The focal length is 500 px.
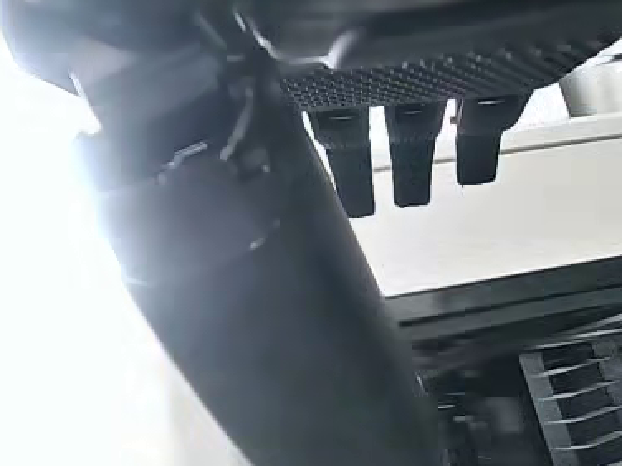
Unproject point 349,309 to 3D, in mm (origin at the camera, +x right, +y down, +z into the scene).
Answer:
(5, 10, 65)

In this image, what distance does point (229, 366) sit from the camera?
64 mm

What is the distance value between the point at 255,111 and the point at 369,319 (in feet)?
0.101

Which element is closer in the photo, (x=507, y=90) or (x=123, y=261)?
(x=123, y=261)

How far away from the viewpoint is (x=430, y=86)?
8.0 centimetres

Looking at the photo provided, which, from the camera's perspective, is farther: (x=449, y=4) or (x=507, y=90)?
(x=507, y=90)

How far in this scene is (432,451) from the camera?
0.078m

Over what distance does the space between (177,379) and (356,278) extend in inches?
9.72

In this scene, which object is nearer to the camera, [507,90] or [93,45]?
[93,45]

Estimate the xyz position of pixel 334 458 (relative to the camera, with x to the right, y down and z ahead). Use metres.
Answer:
(0.004, 0.033, 0.071)

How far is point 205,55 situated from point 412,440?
0.198ft

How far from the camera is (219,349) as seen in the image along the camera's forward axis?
63mm

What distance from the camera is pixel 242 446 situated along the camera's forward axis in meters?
0.071

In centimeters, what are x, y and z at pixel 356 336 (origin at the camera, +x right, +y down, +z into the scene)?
(0.6, 1.4, 6.6)

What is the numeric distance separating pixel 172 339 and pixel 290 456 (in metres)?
0.025

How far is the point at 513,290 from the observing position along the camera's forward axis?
1.224ft

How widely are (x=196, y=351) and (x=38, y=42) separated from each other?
0.123 ft

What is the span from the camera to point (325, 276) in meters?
0.062

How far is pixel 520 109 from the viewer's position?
0.373ft

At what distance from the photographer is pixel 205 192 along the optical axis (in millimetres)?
56
